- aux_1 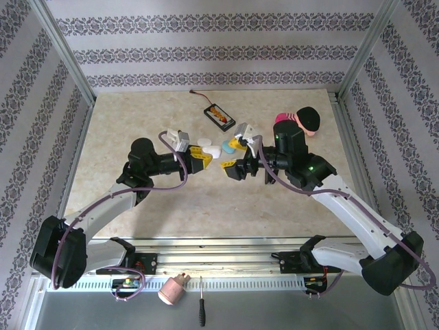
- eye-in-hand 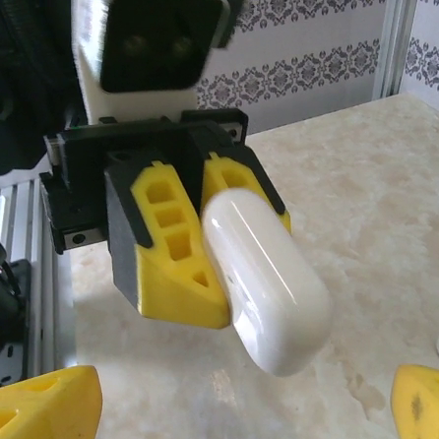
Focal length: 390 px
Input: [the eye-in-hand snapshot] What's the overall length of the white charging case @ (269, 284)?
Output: Looks like 0.061 m.
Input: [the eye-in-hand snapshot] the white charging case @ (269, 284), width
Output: Approximately 0.028 m.
